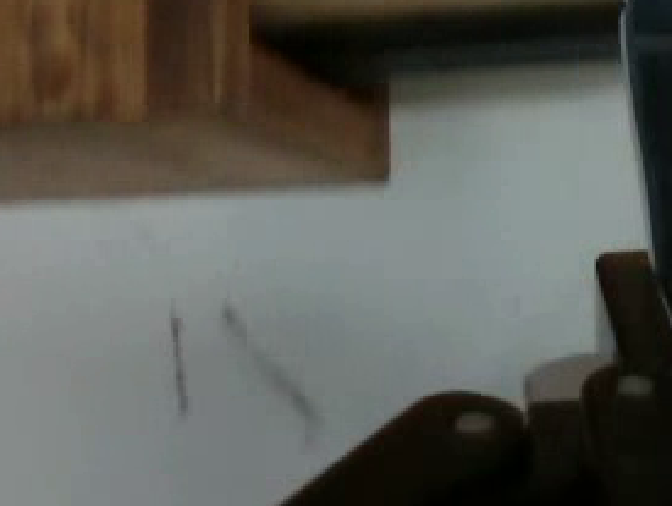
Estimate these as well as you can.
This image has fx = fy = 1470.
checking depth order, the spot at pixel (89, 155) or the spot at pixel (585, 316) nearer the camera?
the spot at pixel (89, 155)
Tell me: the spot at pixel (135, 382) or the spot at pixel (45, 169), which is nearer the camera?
the spot at pixel (45, 169)
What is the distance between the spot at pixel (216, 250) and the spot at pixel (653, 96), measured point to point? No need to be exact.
~25cm
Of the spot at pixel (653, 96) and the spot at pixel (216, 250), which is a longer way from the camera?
the spot at pixel (216, 250)
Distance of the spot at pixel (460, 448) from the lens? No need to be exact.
~14cm
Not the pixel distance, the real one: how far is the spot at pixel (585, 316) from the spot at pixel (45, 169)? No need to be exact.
~14cm
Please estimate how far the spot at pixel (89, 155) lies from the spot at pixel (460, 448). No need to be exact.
~20cm
